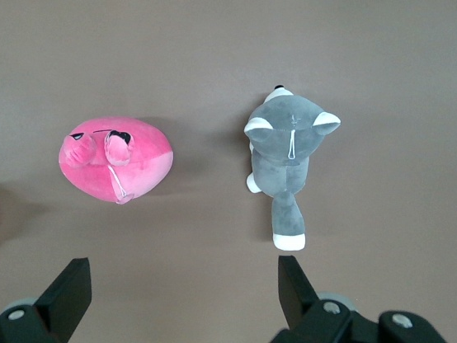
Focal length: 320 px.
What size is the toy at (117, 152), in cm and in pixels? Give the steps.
Actual size ≈ 14.7 cm
Edges: (99, 199), (131, 117)
Size in the image = √((131 − 99)² + (199 − 117)²) = 88 px
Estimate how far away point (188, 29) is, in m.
0.615
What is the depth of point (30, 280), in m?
0.658
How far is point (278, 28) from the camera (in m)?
0.611
